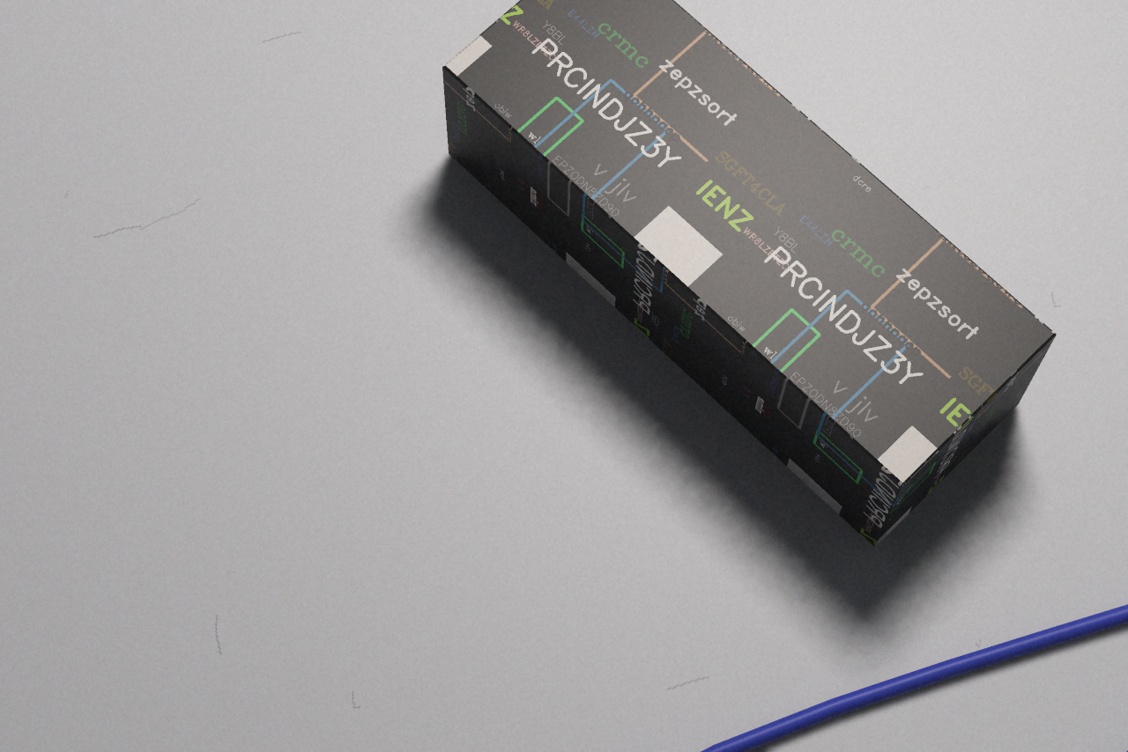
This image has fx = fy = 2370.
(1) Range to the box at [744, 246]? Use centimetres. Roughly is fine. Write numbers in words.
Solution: Seventy-six centimetres
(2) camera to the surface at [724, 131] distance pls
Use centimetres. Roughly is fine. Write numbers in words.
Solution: Seventy-seven centimetres
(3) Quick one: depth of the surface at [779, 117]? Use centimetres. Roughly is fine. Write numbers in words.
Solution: Seventy-seven centimetres
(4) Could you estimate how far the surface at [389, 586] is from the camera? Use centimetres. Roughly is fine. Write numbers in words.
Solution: Seventy-eight centimetres
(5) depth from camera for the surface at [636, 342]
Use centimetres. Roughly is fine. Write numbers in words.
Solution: Eighty-two centimetres
